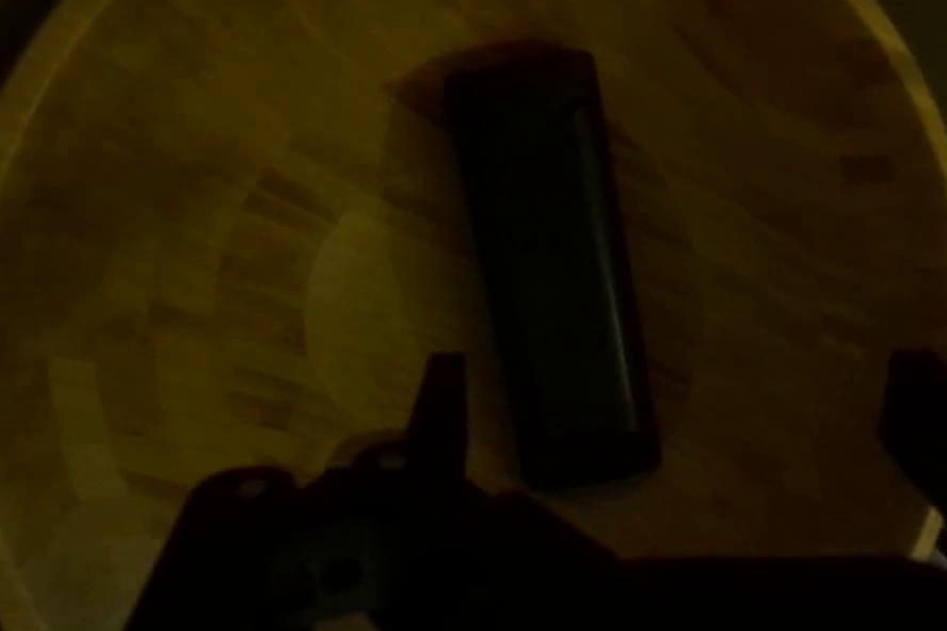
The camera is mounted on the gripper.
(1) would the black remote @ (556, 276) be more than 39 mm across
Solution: Yes
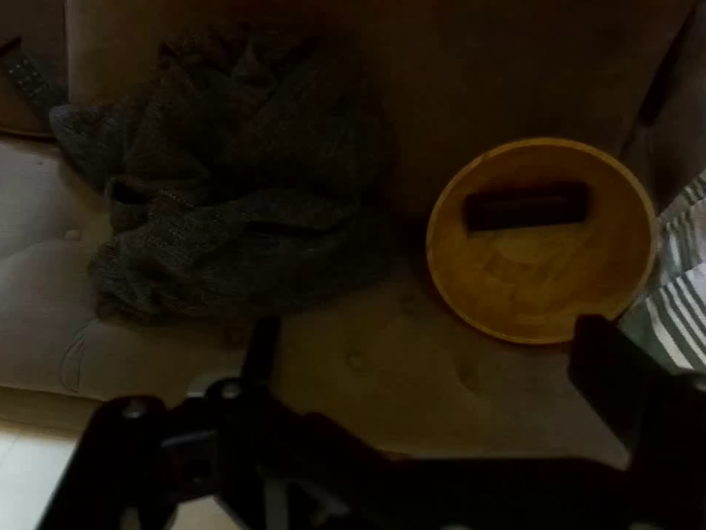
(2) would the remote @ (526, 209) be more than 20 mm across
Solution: Yes
